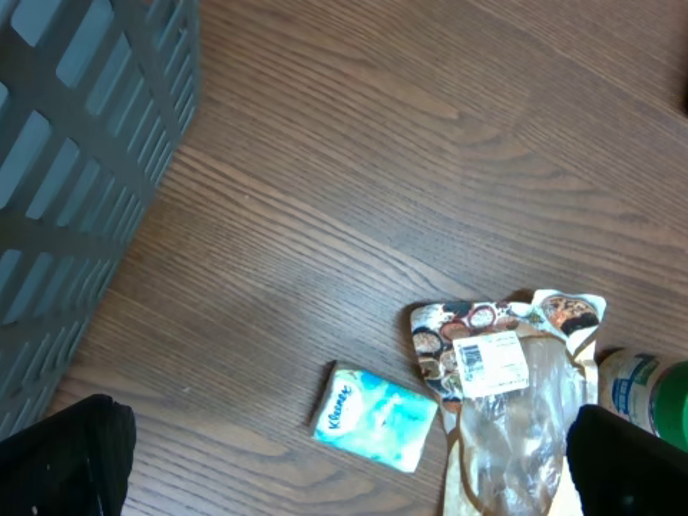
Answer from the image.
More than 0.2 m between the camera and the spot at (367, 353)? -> yes
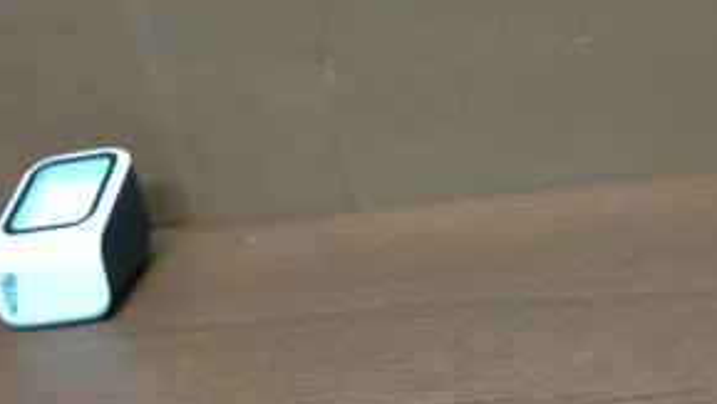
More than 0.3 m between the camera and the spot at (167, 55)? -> yes
